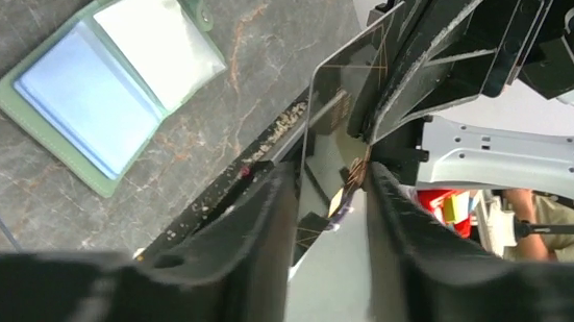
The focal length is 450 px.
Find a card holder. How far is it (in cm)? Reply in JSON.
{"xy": [99, 171], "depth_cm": 31.8}
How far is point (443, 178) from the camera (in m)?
0.480
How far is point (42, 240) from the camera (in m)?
0.284
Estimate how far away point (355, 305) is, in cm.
64.9
